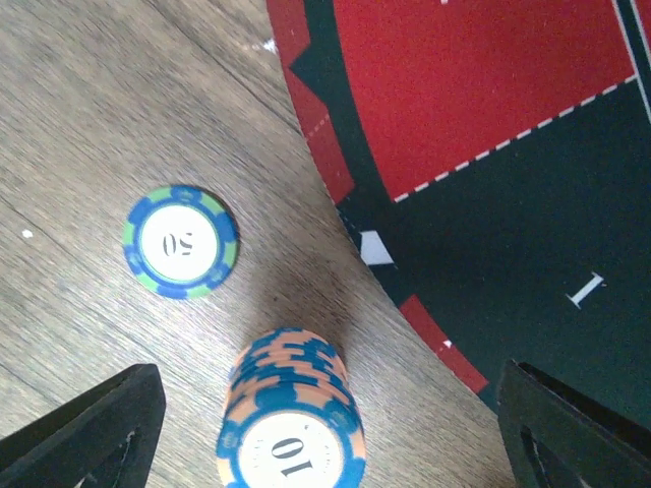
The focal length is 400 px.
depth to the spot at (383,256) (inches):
5.4
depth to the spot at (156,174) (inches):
5.4
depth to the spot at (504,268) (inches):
5.4
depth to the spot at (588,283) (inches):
5.4
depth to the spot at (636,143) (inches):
5.2
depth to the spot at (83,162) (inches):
5.4
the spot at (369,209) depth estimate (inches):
5.3
